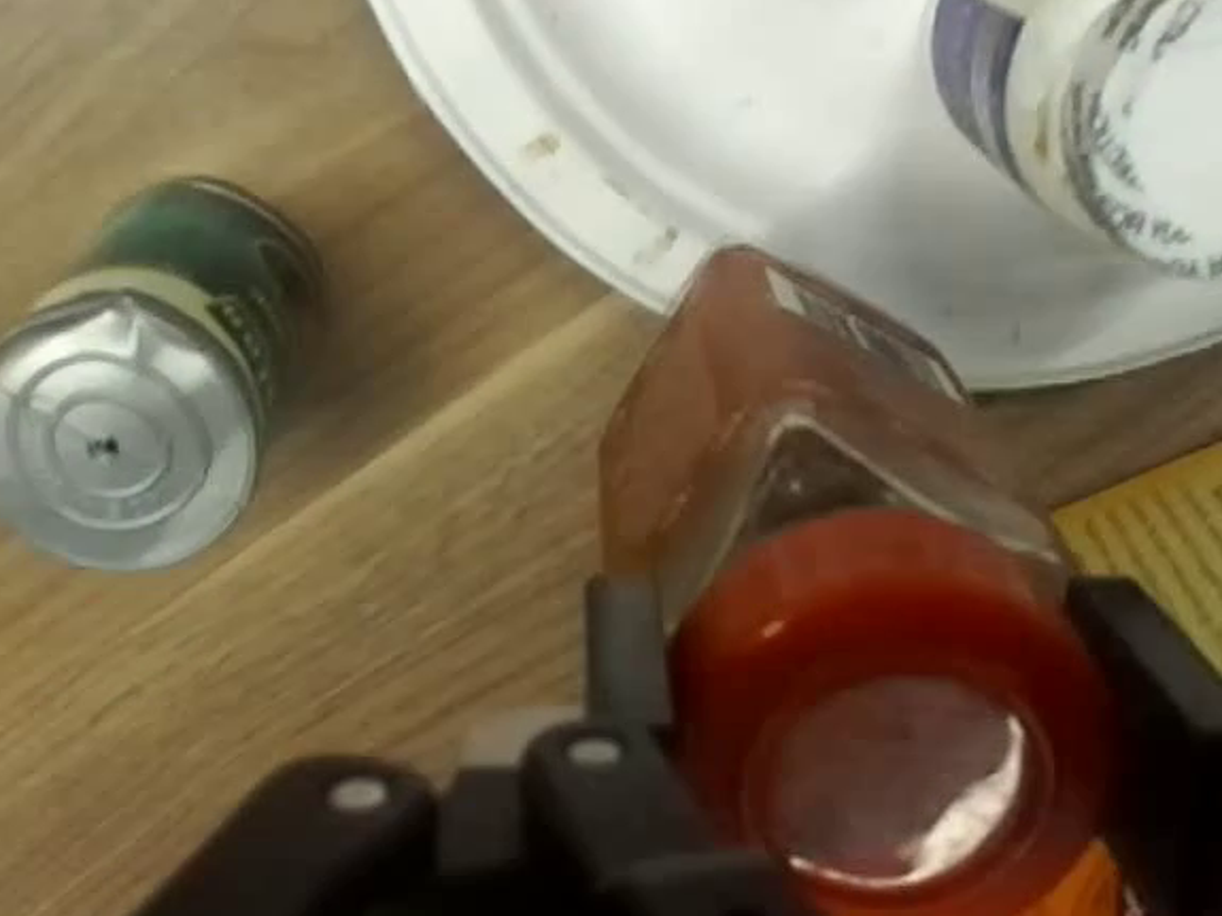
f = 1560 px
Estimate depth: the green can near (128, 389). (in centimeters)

23.0 cm

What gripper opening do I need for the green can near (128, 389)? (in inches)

1.5 in

